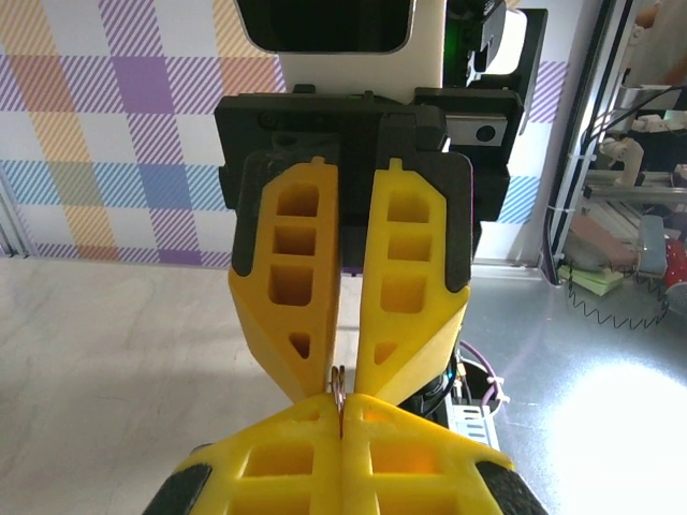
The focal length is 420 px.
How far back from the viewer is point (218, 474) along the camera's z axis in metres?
0.06

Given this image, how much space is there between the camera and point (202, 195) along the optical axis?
0.78 metres

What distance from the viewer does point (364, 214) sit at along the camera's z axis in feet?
0.49

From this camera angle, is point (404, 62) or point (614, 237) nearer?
point (404, 62)

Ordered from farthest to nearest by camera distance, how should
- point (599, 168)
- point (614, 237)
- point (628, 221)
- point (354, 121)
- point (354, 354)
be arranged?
1. point (599, 168)
2. point (628, 221)
3. point (614, 237)
4. point (354, 354)
5. point (354, 121)

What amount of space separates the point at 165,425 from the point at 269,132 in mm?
446

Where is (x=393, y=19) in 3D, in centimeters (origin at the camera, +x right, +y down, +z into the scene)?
(1.4, -5.9, 10.3)

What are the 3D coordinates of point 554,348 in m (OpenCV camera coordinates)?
(0.298, 0.123, 0.576)

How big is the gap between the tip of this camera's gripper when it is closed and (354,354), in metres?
0.49

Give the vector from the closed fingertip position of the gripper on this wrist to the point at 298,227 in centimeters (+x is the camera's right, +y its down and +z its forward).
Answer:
(-1.1, -4.3, 1.4)

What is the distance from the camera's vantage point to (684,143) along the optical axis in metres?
1.04

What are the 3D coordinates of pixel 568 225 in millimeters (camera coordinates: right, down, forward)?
(387, -56, 702)

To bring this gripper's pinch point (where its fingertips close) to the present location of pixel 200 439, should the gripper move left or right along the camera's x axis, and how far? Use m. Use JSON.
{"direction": "left", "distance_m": 0.151}

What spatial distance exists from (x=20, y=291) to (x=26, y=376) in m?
0.23

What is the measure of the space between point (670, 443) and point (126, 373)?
642 millimetres

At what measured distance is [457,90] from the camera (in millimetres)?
135

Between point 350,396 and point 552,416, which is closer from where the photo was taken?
point 350,396

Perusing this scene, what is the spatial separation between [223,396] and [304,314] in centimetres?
45.7

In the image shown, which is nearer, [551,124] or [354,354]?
[354,354]

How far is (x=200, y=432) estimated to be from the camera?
46.5cm

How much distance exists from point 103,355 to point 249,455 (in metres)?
0.59

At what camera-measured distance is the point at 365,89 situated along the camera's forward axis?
0.14m

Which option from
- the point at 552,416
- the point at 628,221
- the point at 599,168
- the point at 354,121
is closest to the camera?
the point at 354,121

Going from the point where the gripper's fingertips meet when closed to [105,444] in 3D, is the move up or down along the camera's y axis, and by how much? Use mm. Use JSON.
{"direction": "down", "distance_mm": 166}

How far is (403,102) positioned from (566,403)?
487 mm

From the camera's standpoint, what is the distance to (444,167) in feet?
0.37

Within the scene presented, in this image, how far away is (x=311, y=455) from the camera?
0.07 m
